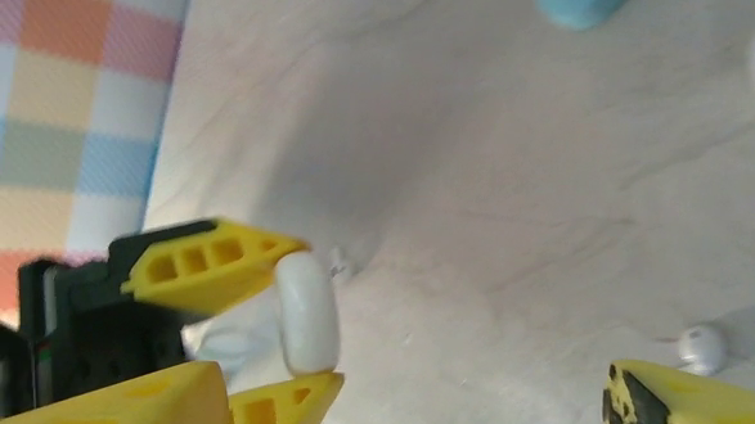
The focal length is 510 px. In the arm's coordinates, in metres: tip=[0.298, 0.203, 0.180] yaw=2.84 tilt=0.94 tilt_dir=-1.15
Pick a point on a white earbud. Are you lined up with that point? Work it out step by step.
White earbud: pixel (701, 343)
Where the gripper would land if lowered vertically: (679, 332)
Gap right in the picture ~ 0.009 m
Gap up in the picture ~ -0.003 m
Picture right, in the arm's axes = (cos(yaw), sin(yaw)) = (cos(2.84), sin(2.84)) = (-0.955, 0.297)
Picture up, in the arm's axes = (-sin(yaw), cos(yaw)) = (-0.297, -0.955)
Move = gap right * picture right + gap up * picture up = 0.009 * (-0.955, 0.297) + (-0.003) * (-0.297, -0.955) = (-0.008, 0.006) m
Goal = tip + move = (0.298, 0.203) + (-0.008, 0.006) = (0.290, 0.209) m
Length of the move = sqrt((-0.008)**2 + 0.006**2) = 0.010 m
Lined up (within 0.02 m)? 0.010 < 0.02, so yes
